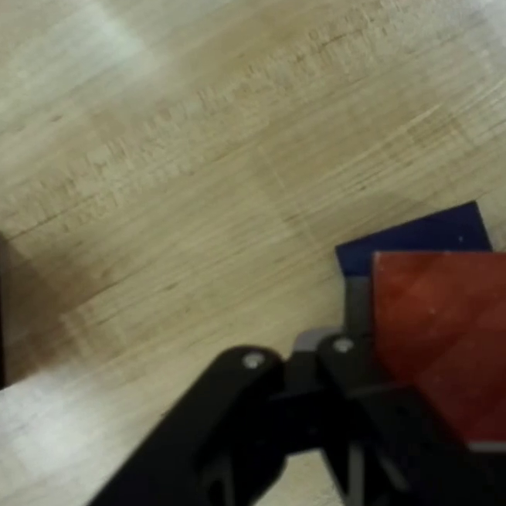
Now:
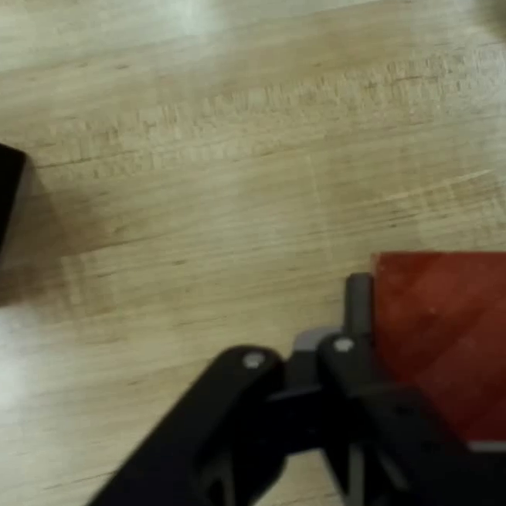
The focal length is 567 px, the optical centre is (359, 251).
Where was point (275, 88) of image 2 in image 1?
[208, 91]
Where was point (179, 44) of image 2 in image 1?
[103, 78]
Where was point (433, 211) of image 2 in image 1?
[397, 161]
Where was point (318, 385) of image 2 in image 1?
on the gripper
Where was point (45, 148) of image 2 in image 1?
[11, 218]
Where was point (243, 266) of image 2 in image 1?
[232, 271]
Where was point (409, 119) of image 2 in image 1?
[346, 79]
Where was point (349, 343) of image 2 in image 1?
on the gripper
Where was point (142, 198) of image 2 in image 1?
[116, 236]
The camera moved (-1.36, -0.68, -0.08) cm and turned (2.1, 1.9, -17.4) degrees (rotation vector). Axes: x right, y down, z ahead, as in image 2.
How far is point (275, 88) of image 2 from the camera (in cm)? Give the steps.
Same point in image 1: (208, 91)
Lens distortion: small
Without the rotation = (208, 91) rotated by (-2.1, -1.9, 17.4) degrees = (241, 71)
Shift in x = 241 − 275 = -34 px
Pixels from centre = 241 − 359 = -118 px
Depth = (focal length × move right − pixels from centre × move ahead) ÷ shift = (567 × (-1.36) − (-118) × (-0.08)) ÷ (-34) = (-771.12 − 9.44) ÷ (-34) = -780.56 ÷ (-34) = 23.0 cm
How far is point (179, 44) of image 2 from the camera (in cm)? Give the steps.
Same point in image 1: (103, 78)
Lens distortion: small
Without the rotation = (103, 78) rotated by (-2.1, -1.9, 17.4) degrees = (145, 27)
Shift in x = 145 − 179 = -34 px
Pixels from centre = 145 − 359 = -214 px
Depth = (focal length × move right − pixels from centre × move ahead) ÷ shift = (567 × (-1.36) − (-214) × (-0.08)) ÷ (-34) = (-771.12 − 17.12) ÷ (-34) = -788.24 ÷ (-34) = 23.2 cm
